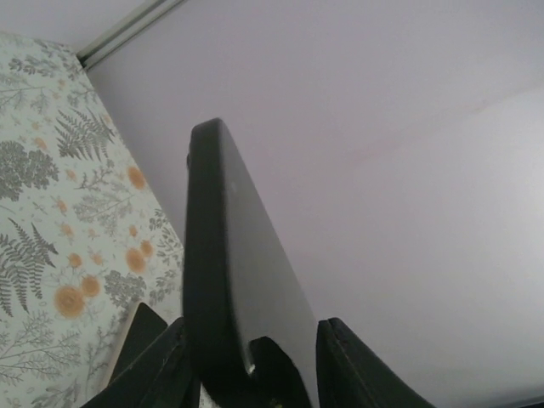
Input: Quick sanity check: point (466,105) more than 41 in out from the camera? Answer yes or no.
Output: No.
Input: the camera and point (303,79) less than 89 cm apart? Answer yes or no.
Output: Yes.
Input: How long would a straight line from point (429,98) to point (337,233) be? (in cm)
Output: 29.2 cm.
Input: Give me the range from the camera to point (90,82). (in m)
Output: 0.667 m.
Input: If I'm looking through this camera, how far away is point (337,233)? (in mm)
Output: 731 mm.
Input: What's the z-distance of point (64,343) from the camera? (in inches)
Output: 16.0 in.
